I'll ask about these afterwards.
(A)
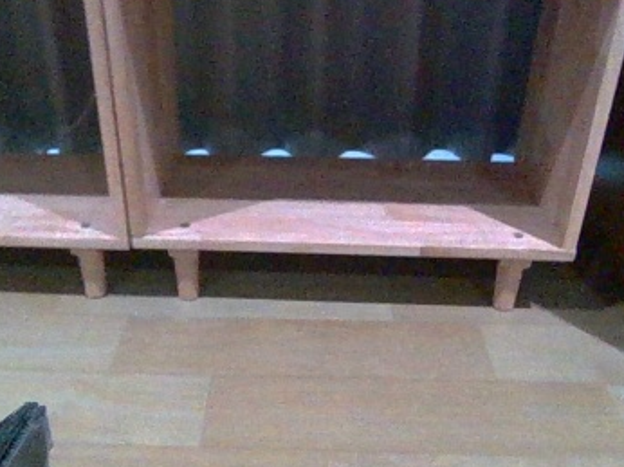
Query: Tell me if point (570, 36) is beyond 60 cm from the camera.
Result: yes
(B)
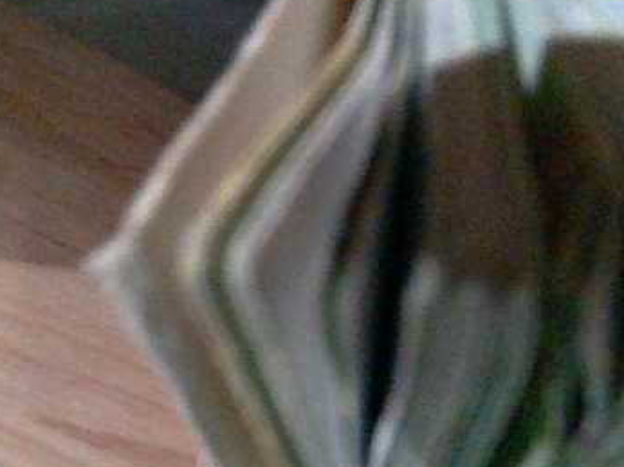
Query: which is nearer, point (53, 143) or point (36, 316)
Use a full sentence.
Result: Of point (36, 316) and point (53, 143), the one nearer the lens is point (36, 316).
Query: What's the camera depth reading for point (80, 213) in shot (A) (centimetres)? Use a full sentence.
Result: The depth of point (80, 213) in shot (A) is 102.7 cm.
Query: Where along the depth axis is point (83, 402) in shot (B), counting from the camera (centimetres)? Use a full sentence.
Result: The depth of point (83, 402) in shot (B) is 29.6 cm.
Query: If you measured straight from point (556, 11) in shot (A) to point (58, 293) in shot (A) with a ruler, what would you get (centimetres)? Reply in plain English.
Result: Straight-line distance, point (556, 11) in shot (A) to point (58, 293) in shot (A): 79.7 cm.
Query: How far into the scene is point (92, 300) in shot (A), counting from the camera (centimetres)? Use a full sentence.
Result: Point (92, 300) in shot (A) is at a depth of 103.4 cm.
